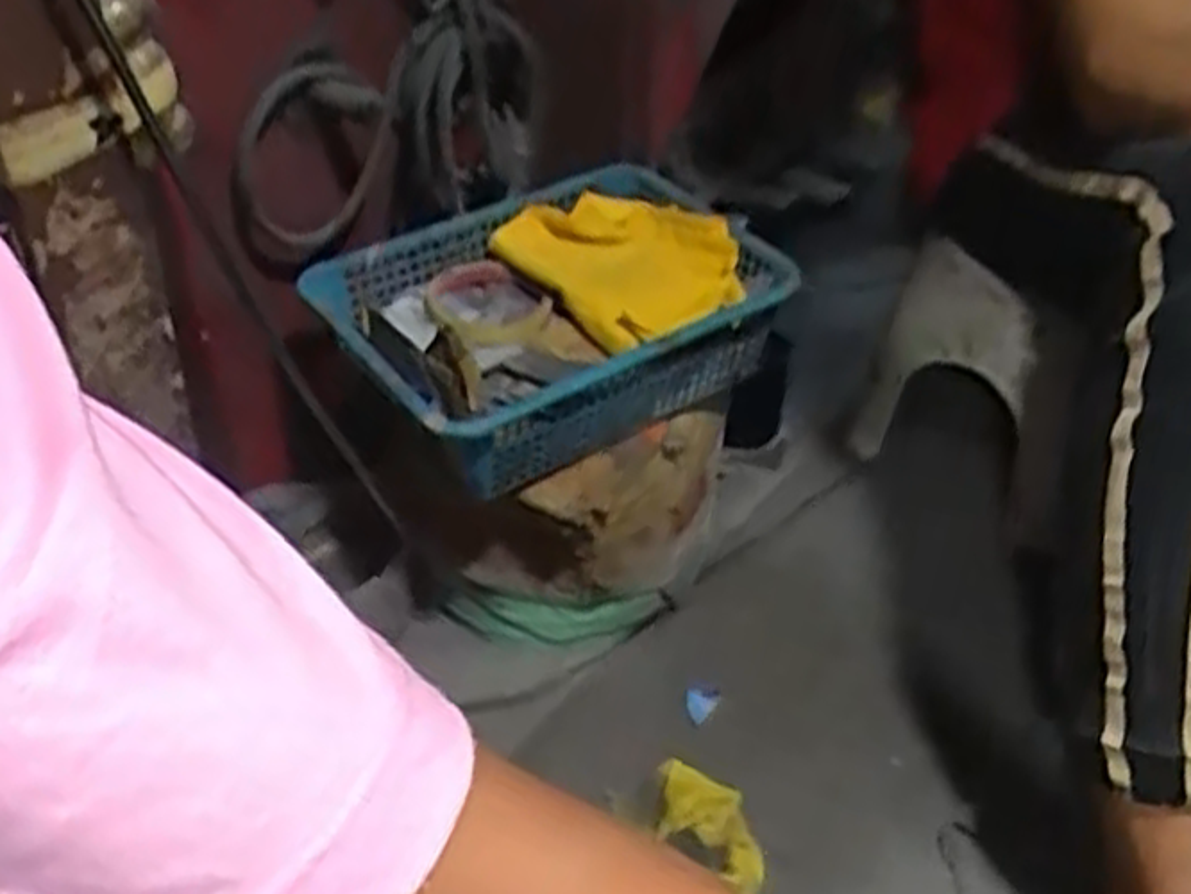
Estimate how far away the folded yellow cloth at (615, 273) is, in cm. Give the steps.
Endpoints: (487, 249), (738, 249)
Physical size ≈ 19.4 cm
Size in the image = 738 - 487 = 251 px
Focal length ≈ 1200 px
Distance from the camera = focal length · physical size / size in the image = 1200 · 19.4 / 251 = 92.7 cm
